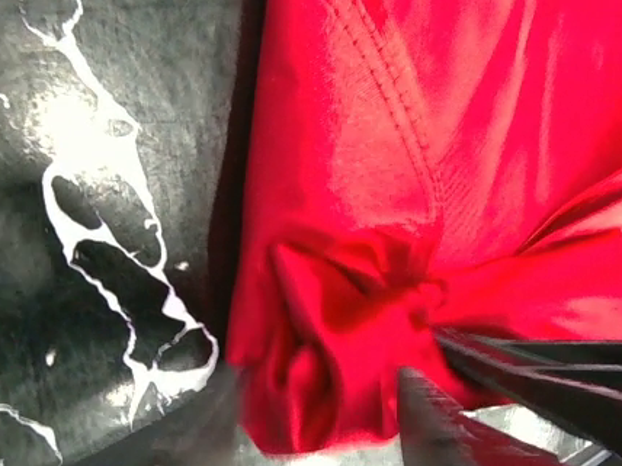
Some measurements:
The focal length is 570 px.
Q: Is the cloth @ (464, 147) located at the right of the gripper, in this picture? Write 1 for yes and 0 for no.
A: 1
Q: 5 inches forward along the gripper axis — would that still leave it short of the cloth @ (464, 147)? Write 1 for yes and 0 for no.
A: 0
